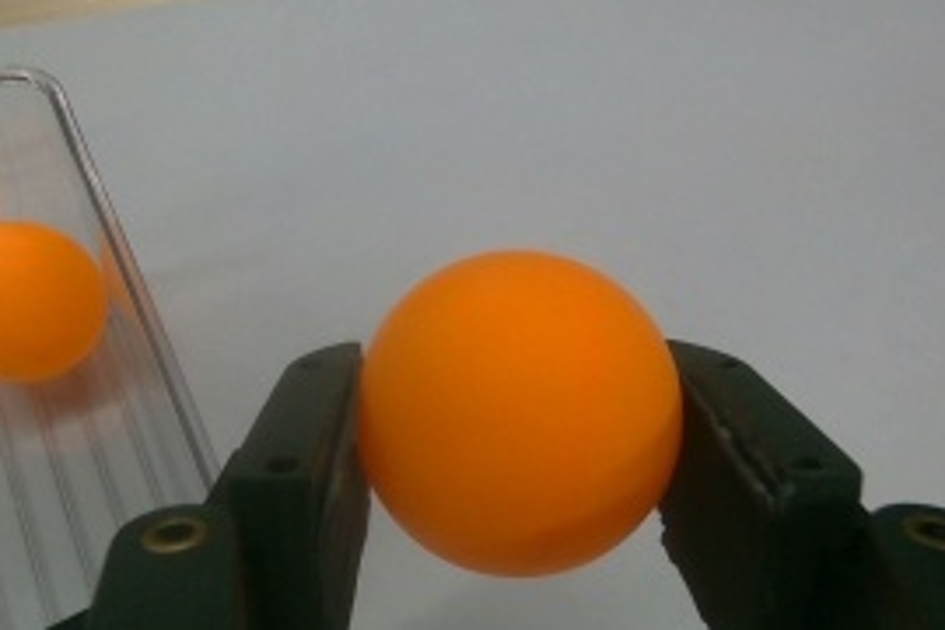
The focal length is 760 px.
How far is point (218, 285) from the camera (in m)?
0.231
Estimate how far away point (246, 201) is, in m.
0.248
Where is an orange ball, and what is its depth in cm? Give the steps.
Position in the image: (19, 295)
Edges: (17, 222), (17, 379)
Apparent size = 379 − 222 = 157 px
Actual size ≈ 3.8 cm
Depth = focal length × actual size / apparent size = 760 × 3.8 / 157 = 18.4 cm
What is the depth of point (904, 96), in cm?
34.8
